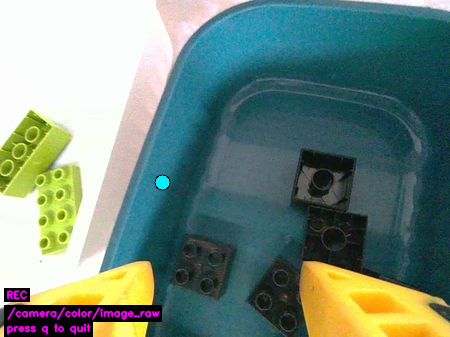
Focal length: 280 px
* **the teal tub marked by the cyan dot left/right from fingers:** 1.4 inches left.
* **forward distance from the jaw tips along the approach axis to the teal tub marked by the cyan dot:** 2.7 inches.
